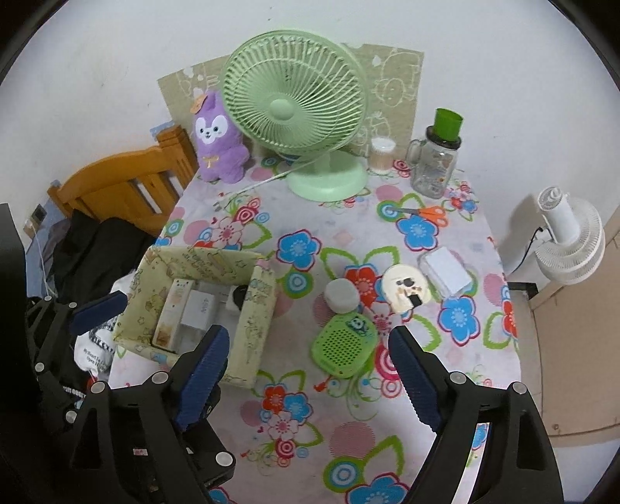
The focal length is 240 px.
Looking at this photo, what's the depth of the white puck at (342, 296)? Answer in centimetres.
Approximately 32.4cm
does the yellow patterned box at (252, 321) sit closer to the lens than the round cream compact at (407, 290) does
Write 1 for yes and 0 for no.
1
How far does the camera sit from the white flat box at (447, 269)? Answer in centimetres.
Approximately 32.0cm
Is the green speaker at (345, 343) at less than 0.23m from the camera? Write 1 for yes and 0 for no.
0
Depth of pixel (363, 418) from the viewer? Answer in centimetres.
Approximately 25.4cm
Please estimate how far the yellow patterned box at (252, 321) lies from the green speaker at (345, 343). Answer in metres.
Approximately 0.129m
